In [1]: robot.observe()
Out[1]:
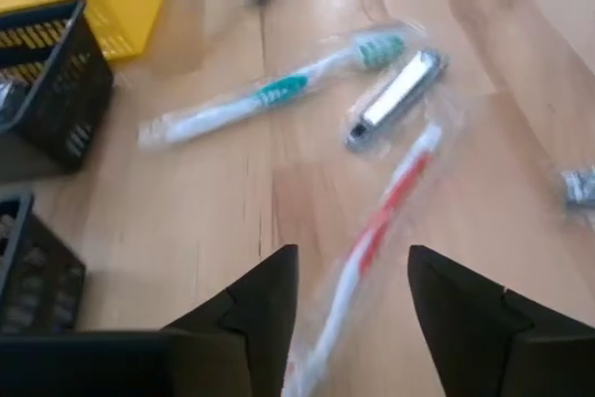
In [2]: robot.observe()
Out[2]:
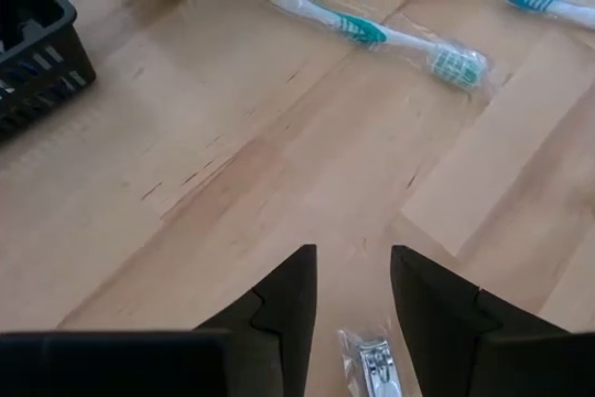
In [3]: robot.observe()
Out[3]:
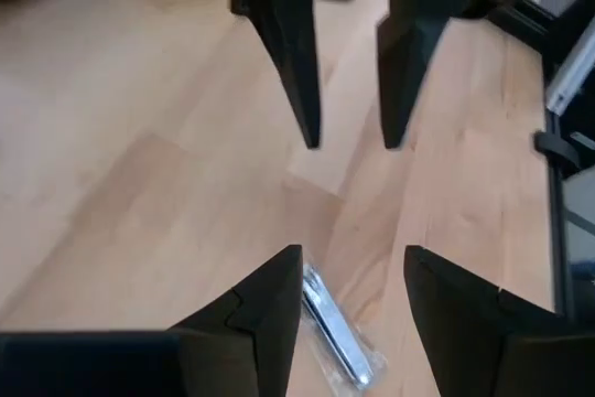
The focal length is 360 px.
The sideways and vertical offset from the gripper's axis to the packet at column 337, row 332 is 0 cm left and 9 cm down.
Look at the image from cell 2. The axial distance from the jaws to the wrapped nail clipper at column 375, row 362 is 4 cm.
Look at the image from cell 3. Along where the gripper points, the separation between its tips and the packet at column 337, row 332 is 7 cm.
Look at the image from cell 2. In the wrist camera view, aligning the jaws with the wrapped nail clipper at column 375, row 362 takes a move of 1 cm right and 8 cm down.
